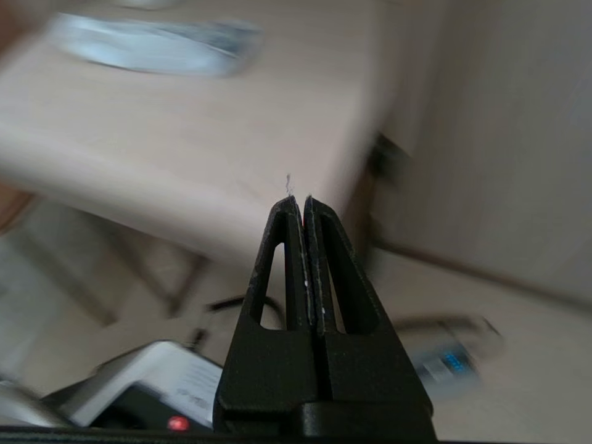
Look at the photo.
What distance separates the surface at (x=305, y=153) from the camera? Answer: Estimated at 14.8 in.
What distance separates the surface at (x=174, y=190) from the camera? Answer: Estimated at 14.5 in.
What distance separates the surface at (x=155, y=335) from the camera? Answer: Estimated at 43.9 in.
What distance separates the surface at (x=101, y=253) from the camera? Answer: Estimated at 48.8 in.
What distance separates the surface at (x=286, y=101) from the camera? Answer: Estimated at 16.5 in.
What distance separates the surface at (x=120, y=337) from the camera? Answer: Estimated at 44.3 in.
